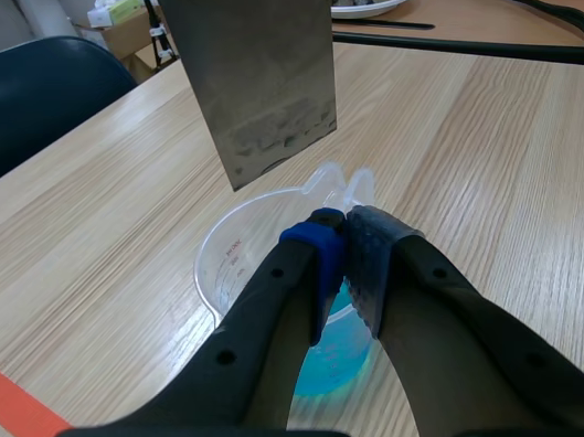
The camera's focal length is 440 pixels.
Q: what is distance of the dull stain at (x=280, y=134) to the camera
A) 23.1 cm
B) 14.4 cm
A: B) 14.4 cm
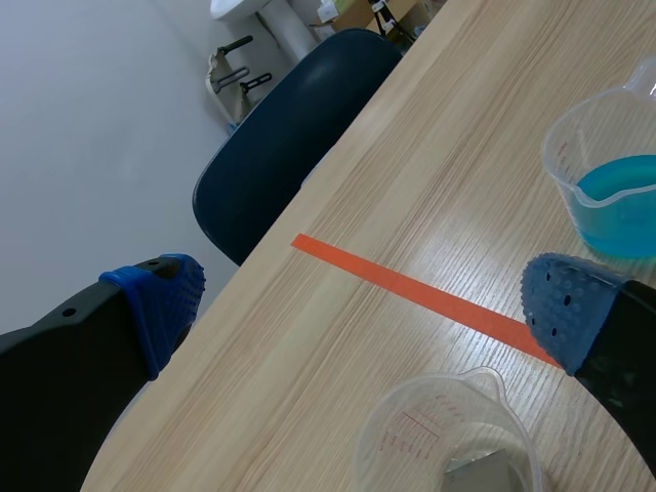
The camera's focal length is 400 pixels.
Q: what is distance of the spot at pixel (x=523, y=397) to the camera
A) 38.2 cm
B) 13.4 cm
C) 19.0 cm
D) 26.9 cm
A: D) 26.9 cm
